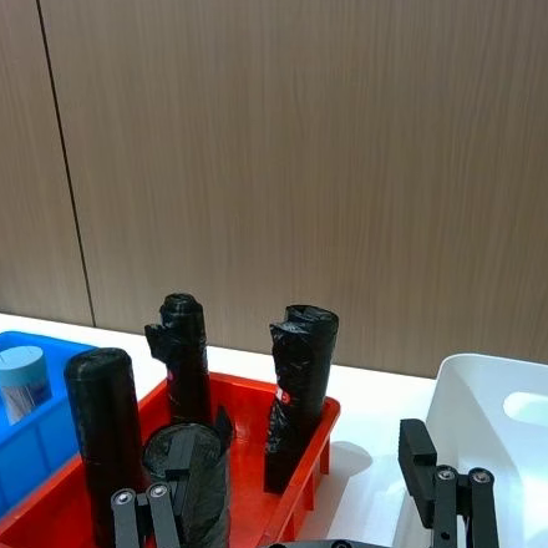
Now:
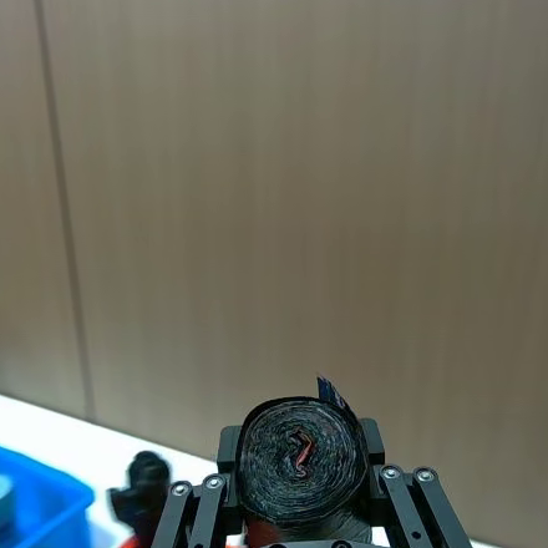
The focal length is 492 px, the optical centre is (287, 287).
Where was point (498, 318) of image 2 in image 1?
[473, 175]
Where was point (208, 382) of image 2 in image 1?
[210, 271]
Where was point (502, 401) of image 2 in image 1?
[477, 252]
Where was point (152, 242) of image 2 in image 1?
[151, 137]
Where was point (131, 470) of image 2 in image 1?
[163, 310]
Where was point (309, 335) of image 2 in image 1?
[305, 212]
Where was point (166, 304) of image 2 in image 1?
[166, 198]
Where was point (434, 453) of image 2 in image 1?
[419, 309]
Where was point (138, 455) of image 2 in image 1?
[169, 298]
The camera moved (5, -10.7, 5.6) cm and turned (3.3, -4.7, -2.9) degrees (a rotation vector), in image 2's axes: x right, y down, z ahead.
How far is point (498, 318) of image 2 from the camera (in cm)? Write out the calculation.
Match in image 1: (473, 175)
Lens distortion: small
Without the rotation = (473, 175) rotated by (-3.3, 4.7, 2.9) degrees = (523, 212)
Shift in y = 212 - 318 = -106 px
Pixels from centre = 212 - 287 = -75 px
Depth = (focal length * move down - pixels from centre * move ahead) / shift = (492 * (-10.7) - (-75) * 5.6) / (-106) = (-5264.4 - (-420)) / (-106) = -4844.4 / (-106) = 45.7 cm
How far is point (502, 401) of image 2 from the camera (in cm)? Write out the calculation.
Match in image 1: (477, 252)
Lens distortion: small
Without the rotation = (477, 252) rotated by (-3.3, 4.7, 2.9) degrees = (525, 291)
Shift in y = 291 - 401 = -110 px
Pixels from centre = 291 - 287 = 4 px
Depth = (focal length * move down - pixels from centre * move ahead) / shift = (492 * (-10.7) - 4 * 5.6) / (-110) = (-5264.4 - 22.4) / (-110) = -5286.8 / (-110) = 48.1 cm
